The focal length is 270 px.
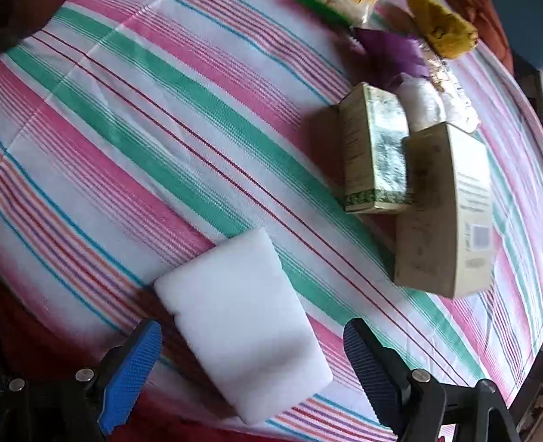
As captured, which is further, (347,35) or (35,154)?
(347,35)

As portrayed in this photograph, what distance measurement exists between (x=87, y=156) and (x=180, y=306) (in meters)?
0.099

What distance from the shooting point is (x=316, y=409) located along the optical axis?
5.88 inches

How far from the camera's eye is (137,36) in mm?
128

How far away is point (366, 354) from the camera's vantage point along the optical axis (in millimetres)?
84

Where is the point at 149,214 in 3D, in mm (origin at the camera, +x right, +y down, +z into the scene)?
(-64, -4, 129)

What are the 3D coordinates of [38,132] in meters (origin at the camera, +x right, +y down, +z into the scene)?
(-0.142, -0.060, 0.110)

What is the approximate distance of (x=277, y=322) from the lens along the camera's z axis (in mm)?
126

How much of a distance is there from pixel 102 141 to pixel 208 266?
0.094 meters

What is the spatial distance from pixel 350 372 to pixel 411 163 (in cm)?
14.3

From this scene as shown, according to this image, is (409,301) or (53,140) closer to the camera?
(53,140)

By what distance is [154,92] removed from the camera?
131 mm

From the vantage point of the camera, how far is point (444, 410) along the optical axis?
48 mm

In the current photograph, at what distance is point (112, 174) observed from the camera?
4.89 inches

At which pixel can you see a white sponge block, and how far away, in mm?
(242,327), 121 mm

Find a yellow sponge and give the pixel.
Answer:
[442, 27]

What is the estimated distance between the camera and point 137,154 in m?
0.128

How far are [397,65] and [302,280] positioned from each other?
16.1cm
